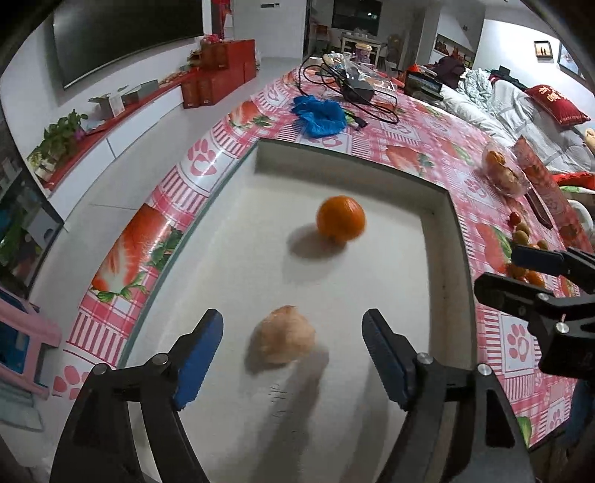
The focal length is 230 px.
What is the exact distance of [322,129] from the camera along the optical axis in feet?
0.933

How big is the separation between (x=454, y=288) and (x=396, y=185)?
11.4 cm

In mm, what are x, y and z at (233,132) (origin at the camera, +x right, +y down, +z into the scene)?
(-73, -151, 250)

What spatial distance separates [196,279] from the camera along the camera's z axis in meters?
0.155

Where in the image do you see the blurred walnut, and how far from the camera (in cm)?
[282, 338], 11.2 cm

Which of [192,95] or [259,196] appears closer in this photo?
[259,196]

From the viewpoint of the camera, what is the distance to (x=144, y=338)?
106 millimetres

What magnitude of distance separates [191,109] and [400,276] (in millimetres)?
2134

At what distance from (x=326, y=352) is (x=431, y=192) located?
0.605 feet

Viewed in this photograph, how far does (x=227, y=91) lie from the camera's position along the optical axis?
69.31 inches

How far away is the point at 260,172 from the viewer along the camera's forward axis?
0.738ft

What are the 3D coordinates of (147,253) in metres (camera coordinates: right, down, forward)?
(-0.112, 0.000, 0.153)

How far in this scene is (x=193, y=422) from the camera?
101 mm

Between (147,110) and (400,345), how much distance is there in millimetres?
1915

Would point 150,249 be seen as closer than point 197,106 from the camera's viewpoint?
Yes

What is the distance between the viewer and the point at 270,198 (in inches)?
8.11

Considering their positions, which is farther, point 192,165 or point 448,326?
point 192,165

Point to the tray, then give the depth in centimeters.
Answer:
(441,238), 18.6 centimeters

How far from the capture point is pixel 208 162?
8.47 inches
